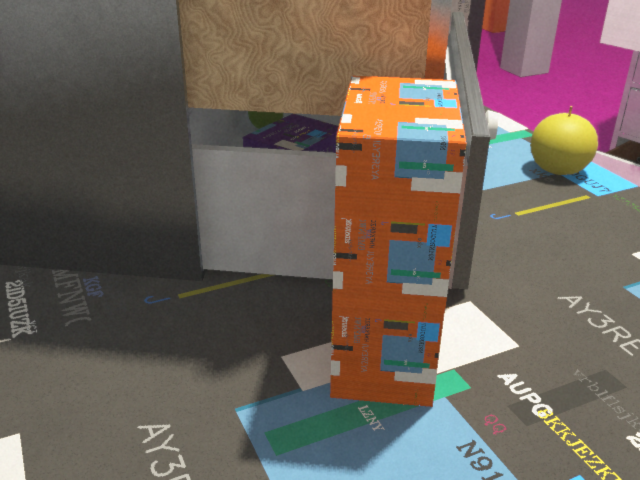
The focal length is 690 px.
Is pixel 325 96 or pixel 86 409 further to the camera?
pixel 325 96

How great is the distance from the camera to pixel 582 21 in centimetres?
386.4

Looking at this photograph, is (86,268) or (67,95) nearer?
(67,95)

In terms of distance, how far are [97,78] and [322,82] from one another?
0.15 meters

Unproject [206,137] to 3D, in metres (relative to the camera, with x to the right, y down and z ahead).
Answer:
(-0.110, -0.099, 0.667)

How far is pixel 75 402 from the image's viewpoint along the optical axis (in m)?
0.42

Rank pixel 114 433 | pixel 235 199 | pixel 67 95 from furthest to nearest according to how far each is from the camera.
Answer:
1. pixel 235 199
2. pixel 67 95
3. pixel 114 433

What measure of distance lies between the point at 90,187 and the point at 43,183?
0.04m

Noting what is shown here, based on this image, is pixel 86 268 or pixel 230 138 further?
pixel 230 138

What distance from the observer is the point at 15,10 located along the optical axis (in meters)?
0.44

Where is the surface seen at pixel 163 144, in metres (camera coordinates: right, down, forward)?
(-0.108, -0.066, 0.479)

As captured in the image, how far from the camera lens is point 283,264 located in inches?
20.81

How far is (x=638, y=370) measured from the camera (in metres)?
0.45

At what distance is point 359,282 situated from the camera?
0.38 metres

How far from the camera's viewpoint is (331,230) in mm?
508

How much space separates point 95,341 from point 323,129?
33.7 cm

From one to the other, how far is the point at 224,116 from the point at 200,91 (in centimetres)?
26.6

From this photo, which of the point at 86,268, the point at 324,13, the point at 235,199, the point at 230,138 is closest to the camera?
the point at 324,13

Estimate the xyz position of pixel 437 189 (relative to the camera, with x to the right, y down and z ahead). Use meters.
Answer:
(0.059, -0.025, 0.346)

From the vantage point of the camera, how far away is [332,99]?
45.7 centimetres

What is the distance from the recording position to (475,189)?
1.556 ft

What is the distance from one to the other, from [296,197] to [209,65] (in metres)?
0.11

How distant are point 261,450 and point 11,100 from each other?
0.962 feet
